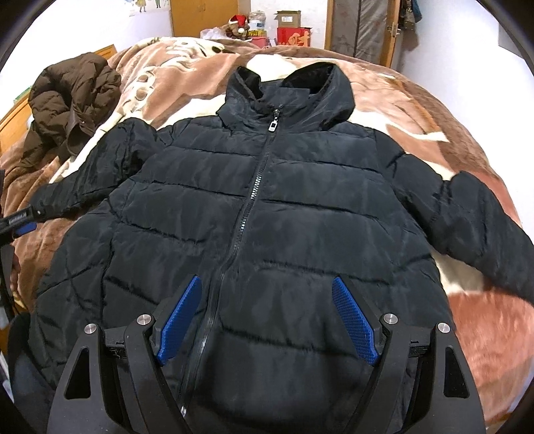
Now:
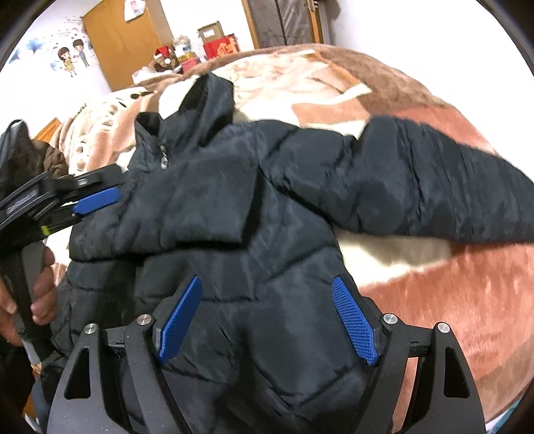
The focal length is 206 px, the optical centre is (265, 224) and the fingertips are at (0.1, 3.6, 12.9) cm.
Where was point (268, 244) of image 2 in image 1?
[395, 240]
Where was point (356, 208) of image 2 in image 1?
[451, 235]
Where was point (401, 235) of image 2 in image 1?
[467, 263]
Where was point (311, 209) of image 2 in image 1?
[419, 223]
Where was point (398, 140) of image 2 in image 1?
[478, 196]
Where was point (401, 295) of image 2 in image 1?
[457, 306]
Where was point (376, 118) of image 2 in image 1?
[462, 172]
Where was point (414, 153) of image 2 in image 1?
[486, 210]
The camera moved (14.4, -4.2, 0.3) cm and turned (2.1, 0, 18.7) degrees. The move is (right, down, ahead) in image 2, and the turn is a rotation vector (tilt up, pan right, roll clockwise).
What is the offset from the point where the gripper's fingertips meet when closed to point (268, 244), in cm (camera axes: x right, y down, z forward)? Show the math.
Match in image 1: (395, 240)
Lens distortion: too large to triangulate
Depth ≈ 19.8 cm
Right of the camera = (x - centre x) * depth / focal length = (268 - 265) * 19.8 / 206 = 0.3 cm
Down from the camera = (y - centre y) * depth / focal length = (244 - 224) * 19.8 / 206 = 1.9 cm
From the fingertips = (right, down, depth) - fingertips = (0.3, 1.9, 19.8) - (0.1, 3.6, 12.9) = (0.2, -1.7, 6.9) cm
Is that point where the fingertips would close? no
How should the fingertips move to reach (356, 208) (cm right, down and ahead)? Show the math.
Match in image 1: (451, 235)
Lens distortion: too large to triangulate
Depth ≈ 17.9 cm
Right of the camera ≈ 8.5 cm
Down from the camera ≈ -1.4 cm
From the fingertips = (right, down, depth) - fingertips = (8.5, -1.4, 17.9) - (0.1, 3.6, 12.9) = (8.4, -5.0, 5.0) cm
Is that point where the fingertips would close? no
